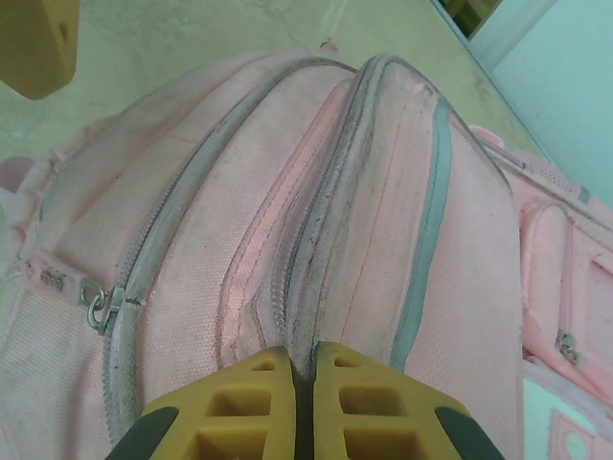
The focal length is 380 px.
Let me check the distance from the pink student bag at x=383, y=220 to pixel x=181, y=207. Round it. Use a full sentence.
Between the pink student bag at x=383, y=220 and pixel x=181, y=207, the distance is 7 cm.
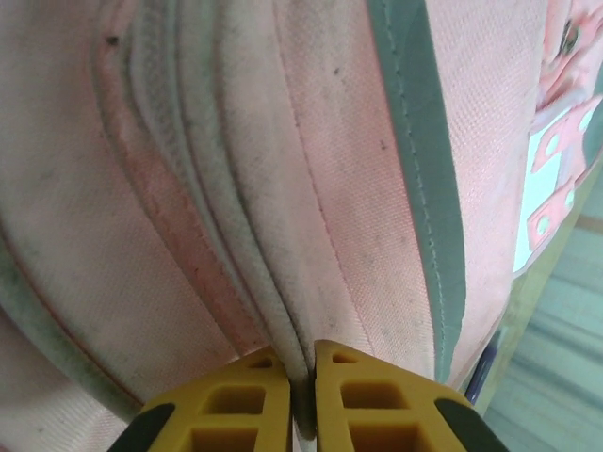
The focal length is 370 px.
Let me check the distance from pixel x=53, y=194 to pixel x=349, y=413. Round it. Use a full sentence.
Between pixel x=53, y=194 and pixel x=349, y=413, the distance is 7 cm.
